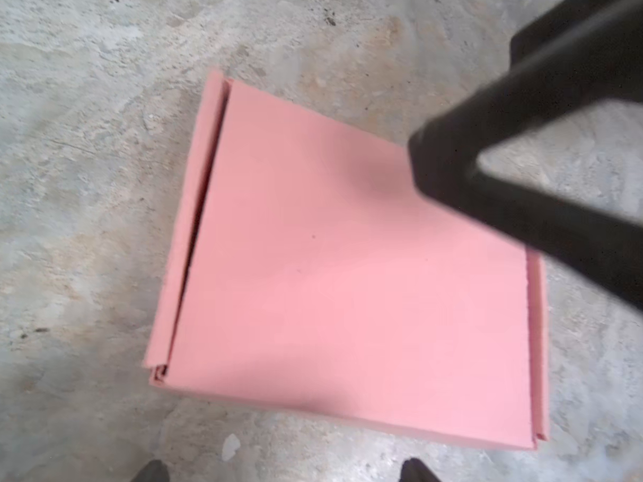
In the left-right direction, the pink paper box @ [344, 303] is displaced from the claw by 2.3 centimeters to the right.
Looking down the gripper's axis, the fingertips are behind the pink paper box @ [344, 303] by 4.5 centimeters.
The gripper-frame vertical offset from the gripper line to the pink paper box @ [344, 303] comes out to 2.3 centimeters up.
